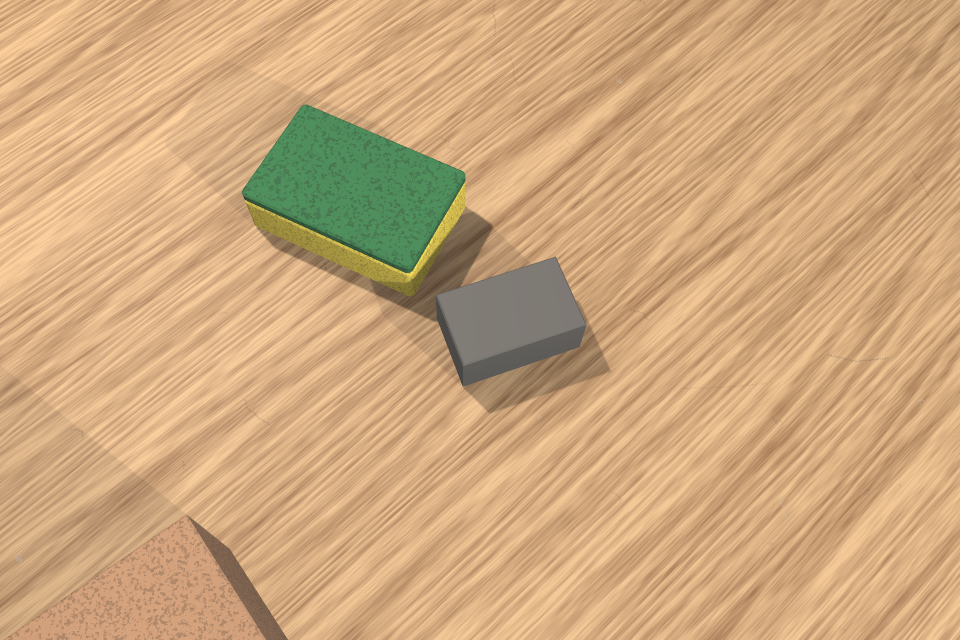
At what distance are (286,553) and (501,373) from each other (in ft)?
0.41

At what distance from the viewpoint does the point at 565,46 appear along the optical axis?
508 mm

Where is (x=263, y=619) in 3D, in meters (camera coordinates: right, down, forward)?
(-0.081, 0.112, 0.345)

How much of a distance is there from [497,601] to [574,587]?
3.3 centimetres

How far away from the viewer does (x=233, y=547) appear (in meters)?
0.39

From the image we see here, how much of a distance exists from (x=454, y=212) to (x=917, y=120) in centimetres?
25.5

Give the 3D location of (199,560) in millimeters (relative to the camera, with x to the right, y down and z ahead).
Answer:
(-98, 84, 324)

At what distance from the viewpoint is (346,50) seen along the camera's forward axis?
0.50 metres

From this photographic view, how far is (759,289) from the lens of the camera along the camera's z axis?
449 millimetres

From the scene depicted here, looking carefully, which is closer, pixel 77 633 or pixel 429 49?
pixel 77 633

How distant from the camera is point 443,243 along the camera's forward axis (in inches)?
17.80

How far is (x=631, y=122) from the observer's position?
488 millimetres

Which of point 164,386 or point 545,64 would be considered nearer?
point 164,386

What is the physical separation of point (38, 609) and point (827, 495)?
340 millimetres

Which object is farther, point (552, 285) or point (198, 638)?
point (552, 285)

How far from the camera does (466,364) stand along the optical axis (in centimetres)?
40.1

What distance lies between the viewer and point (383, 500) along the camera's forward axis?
0.40 metres

